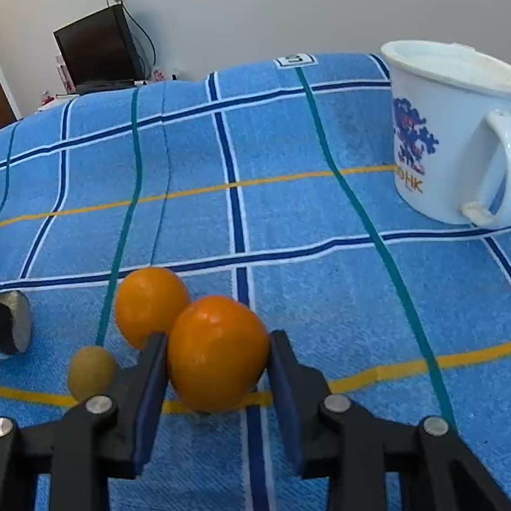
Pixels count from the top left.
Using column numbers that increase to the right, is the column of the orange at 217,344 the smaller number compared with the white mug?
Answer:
Yes
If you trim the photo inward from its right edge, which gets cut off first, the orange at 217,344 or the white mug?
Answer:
The white mug
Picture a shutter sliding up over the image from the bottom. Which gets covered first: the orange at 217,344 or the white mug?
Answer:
The orange
